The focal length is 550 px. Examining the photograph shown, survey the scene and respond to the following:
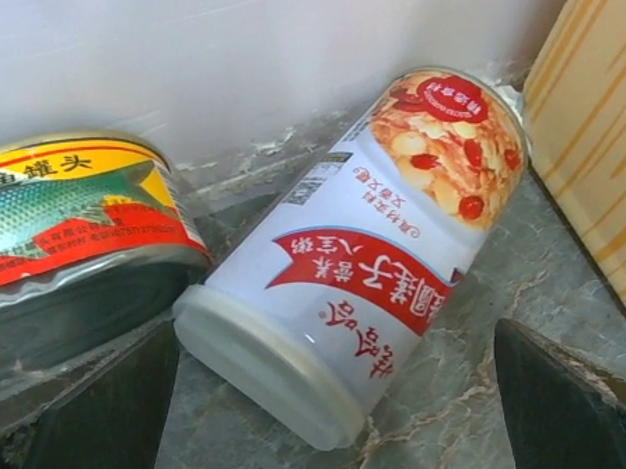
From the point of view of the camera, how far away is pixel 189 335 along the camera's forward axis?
0.161 m

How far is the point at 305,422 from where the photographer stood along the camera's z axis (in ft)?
0.487

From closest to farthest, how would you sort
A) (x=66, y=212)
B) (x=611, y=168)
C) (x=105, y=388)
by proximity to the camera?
(x=105, y=388) < (x=66, y=212) < (x=611, y=168)

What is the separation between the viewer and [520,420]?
0.402ft

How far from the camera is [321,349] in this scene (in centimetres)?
13.8

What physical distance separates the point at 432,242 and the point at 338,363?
0.155 ft

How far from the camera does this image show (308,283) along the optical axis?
0.471ft

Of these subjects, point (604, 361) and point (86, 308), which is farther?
point (604, 361)

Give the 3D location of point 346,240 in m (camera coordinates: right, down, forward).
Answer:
(0.009, 0.002, 0.151)

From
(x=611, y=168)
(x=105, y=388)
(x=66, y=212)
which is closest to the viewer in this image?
(x=105, y=388)

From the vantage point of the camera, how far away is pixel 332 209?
157 millimetres

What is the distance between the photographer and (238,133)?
20.2 cm

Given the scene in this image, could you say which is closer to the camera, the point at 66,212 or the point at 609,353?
the point at 66,212

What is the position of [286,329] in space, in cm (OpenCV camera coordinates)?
(-0.7, 2.4, 13.7)

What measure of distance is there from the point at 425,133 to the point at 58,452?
13.3 cm

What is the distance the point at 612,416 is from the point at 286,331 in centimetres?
7.7

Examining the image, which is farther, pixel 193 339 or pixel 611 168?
pixel 611 168

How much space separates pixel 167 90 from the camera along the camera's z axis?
6.76 inches

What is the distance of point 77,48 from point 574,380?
14.2cm

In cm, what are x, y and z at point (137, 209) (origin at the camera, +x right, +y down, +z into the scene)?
(-4.9, -0.7, 15.7)

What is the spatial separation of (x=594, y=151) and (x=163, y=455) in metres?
0.194

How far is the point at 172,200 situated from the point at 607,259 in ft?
0.563

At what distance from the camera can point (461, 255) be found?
6.70 inches
